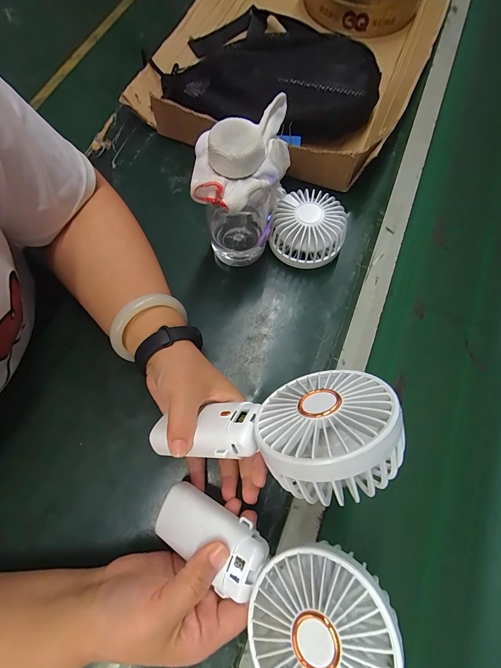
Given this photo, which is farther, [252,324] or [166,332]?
[252,324]

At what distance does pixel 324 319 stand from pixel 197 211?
204 mm

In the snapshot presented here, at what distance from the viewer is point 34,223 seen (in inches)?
10.56

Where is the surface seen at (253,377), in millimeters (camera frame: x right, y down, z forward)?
(3, 46, 326)

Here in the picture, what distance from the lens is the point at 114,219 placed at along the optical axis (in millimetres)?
310

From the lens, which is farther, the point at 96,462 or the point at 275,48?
the point at 275,48

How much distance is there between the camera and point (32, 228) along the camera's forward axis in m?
0.274

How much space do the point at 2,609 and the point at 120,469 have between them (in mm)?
112

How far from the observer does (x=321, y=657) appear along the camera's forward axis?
0.564 feet

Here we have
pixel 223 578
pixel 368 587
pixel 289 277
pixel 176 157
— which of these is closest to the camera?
pixel 368 587

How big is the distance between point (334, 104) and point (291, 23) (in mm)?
180

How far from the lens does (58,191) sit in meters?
0.262

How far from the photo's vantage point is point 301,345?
0.340 m

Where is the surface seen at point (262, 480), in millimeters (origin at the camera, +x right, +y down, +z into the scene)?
(9, 107, 225)

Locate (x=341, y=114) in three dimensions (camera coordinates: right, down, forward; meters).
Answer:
(0.119, -0.286, 0.401)

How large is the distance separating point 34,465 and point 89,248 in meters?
0.213

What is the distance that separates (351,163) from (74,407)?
406 millimetres

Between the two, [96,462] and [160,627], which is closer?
[160,627]

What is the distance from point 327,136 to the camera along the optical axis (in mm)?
388

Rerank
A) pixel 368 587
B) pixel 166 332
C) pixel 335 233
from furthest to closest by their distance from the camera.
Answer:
pixel 335 233 → pixel 166 332 → pixel 368 587

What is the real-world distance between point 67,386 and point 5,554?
151 mm

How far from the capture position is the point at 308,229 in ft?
1.093

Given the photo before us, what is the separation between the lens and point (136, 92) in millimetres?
404
